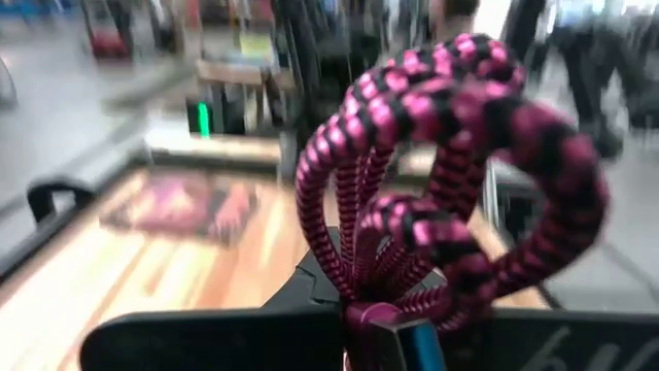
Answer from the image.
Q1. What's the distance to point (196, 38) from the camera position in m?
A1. Approx. 4.97 m.

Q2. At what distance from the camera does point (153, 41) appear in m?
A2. Approx. 4.80 m.

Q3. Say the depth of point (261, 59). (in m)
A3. Approx. 1.82 m.

